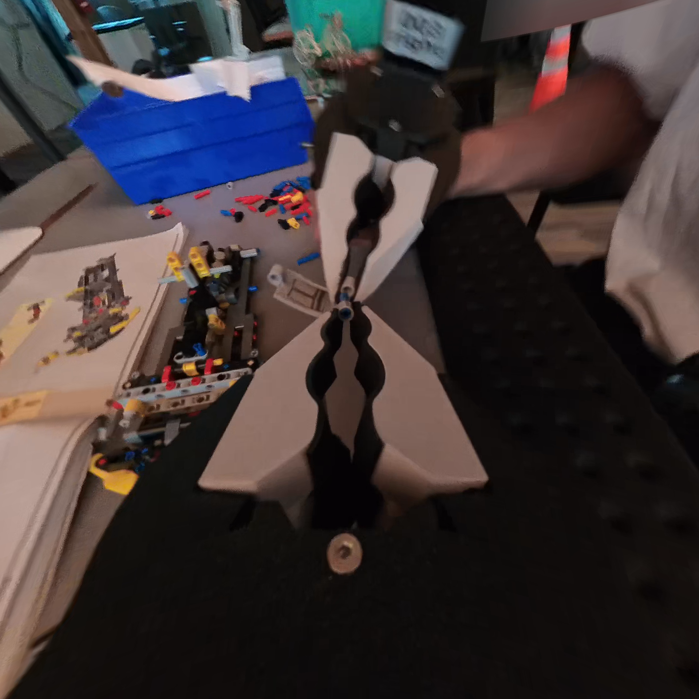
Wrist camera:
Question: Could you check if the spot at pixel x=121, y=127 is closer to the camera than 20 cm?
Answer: no

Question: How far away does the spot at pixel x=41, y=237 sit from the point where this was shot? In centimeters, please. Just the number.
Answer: 39.9

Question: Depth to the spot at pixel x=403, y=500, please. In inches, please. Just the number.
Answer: 2.7

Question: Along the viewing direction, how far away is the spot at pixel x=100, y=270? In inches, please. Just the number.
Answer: 12.9

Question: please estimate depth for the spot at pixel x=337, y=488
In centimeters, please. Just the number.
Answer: 16.4

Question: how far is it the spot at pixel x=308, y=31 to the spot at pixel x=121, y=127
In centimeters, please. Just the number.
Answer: 93.8

